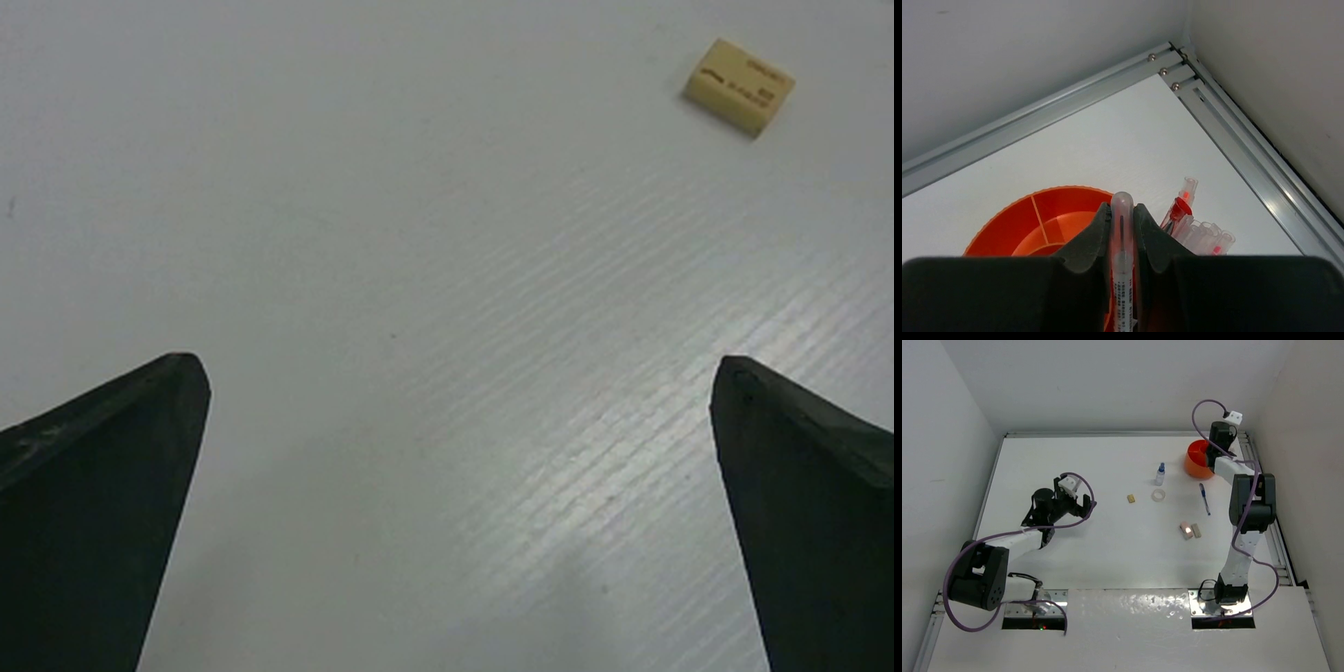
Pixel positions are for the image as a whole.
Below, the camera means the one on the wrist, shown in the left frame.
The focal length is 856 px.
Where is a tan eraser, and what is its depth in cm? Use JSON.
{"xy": [740, 86], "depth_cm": 29.7}
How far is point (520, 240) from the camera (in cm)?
28.2
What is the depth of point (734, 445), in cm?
13.9
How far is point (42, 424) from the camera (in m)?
0.108
